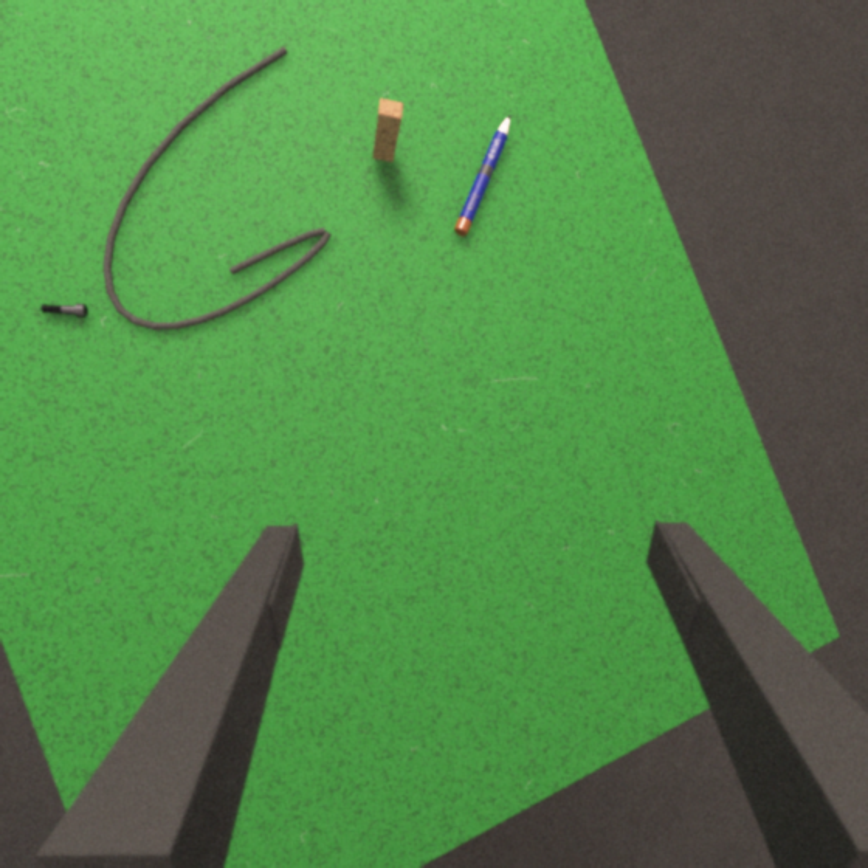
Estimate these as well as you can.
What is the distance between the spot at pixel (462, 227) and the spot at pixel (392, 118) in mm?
88 mm
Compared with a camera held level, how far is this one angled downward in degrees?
79°
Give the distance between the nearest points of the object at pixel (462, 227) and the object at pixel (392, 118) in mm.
62 mm
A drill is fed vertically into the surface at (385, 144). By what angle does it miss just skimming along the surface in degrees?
0°
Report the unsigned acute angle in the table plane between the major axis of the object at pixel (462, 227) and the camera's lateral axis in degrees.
68°
